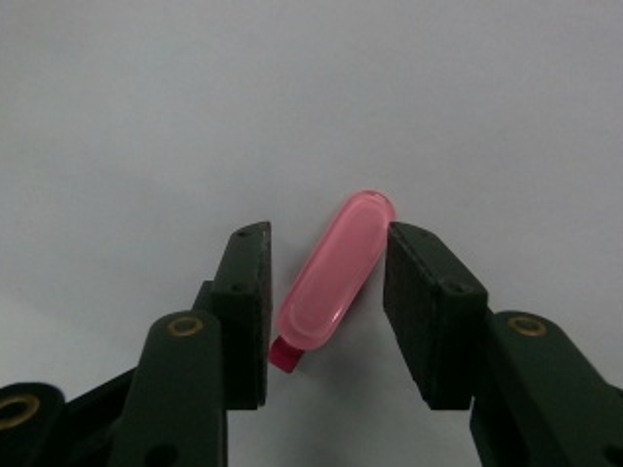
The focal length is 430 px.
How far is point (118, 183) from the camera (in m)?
0.125
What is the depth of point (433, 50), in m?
0.115
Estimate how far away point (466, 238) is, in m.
0.114
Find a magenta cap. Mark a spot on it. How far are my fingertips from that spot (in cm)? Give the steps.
Where the fingertips would meet: at (329, 260), depth ≈ 11.2 cm
Magenta cap: at (335, 271), depth ≈ 11.2 cm
Forward = object depth - fingertip depth = 11.2 - 11.2 = 0.0 cm
Right of the fingertips ≈ 0.1 cm
Down from the fingertips ≈ 0.3 cm
Straight-line distance = √(forward² + right² + down²) = √(0.0² + 0.1² + 0.3²) = 0.3 cm
